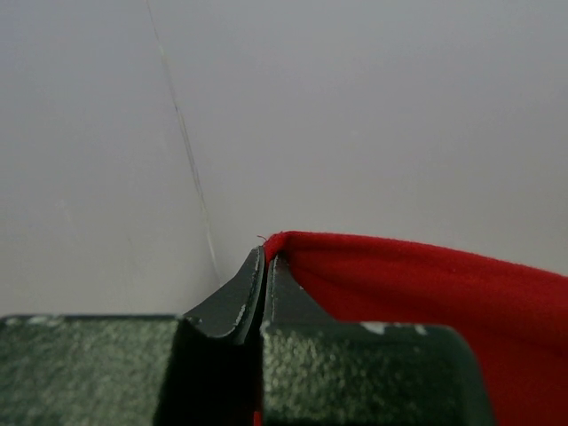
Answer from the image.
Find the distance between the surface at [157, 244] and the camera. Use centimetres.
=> 34.0cm.
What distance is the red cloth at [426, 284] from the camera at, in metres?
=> 0.145m.
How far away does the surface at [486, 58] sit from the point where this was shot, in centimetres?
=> 22.5cm.
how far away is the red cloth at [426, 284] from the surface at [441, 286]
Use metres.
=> 0.006m.
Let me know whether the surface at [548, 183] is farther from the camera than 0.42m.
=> No.
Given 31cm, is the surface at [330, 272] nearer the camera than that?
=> Yes.
